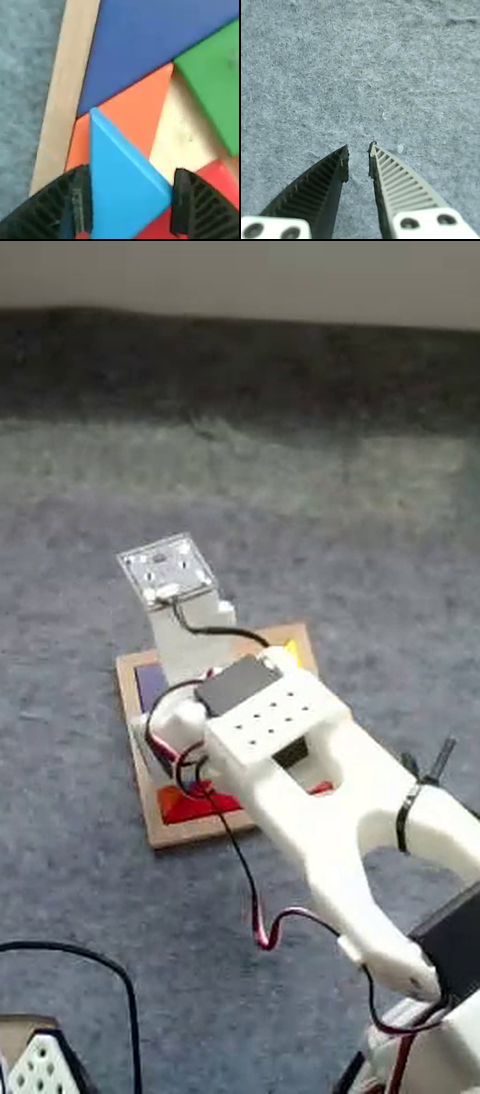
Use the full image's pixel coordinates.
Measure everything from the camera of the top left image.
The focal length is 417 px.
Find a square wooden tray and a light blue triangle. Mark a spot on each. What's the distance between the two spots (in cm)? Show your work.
Square wooden tray: at (62, 93), depth ≈ 12.9 cm
Light blue triangle: at (119, 190), depth ≈ 11.9 cm
Difference in the image plane ≈ 3.3 cm
Depth difference = 12.9 - 11.9 = 1.0 cm
Total distance = √(difference in the image plane² + depth difference²) = √(3.3² + 1.0²) = 3.4 cm
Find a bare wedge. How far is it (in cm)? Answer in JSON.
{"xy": [186, 132], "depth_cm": 13.5}
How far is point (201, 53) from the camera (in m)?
0.124
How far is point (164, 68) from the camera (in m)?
0.125
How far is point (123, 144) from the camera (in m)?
0.120
